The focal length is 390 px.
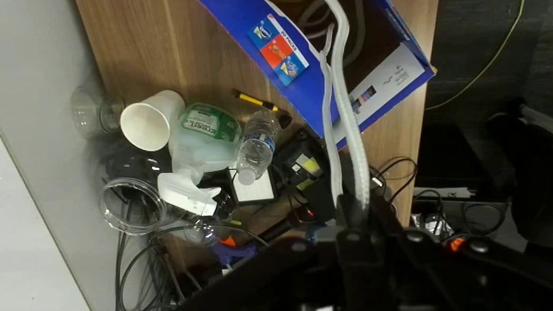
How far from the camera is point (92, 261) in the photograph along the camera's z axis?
30.44 inches

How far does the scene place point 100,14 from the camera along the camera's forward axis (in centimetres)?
69.5

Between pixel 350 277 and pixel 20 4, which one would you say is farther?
pixel 20 4

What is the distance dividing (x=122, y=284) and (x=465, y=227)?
935 millimetres

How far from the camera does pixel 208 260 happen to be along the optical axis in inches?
38.45

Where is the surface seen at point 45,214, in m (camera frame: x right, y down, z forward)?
(-0.377, 0.097, 0.645)

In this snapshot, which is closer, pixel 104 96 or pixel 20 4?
pixel 20 4

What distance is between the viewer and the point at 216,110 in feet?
2.437

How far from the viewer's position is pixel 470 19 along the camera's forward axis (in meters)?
1.269

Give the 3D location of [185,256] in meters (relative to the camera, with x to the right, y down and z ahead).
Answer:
(-0.230, 0.257, 0.980)

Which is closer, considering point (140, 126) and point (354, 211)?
point (354, 211)

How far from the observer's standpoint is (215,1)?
1.515ft

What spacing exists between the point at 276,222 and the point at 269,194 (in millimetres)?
82

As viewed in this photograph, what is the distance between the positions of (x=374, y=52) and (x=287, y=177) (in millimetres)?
296

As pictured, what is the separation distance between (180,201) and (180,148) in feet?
0.379

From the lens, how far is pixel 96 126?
0.752 m

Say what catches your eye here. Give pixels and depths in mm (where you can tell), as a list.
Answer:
- spray bottle [207,135]: 668 mm
- rope [342,81]

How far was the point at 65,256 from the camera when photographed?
0.691m
